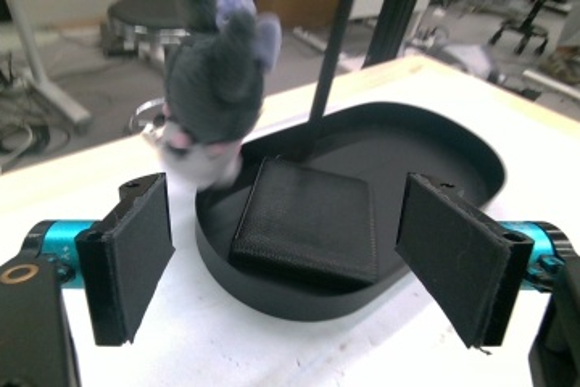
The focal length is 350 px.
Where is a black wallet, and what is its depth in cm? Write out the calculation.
Position in the image: (303, 241)
Endpoints: (244, 210), (374, 241)
Apparent size = √((374 − 244)² + (241 − 210)²) = 134 px
Physical size ≈ 9.6 cm
Depth = focal length × physical size / apparent size = 350 × 9.6 / 134 = 25.1 cm
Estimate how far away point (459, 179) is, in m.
0.34
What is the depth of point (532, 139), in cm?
41.1
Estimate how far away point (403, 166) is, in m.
0.35
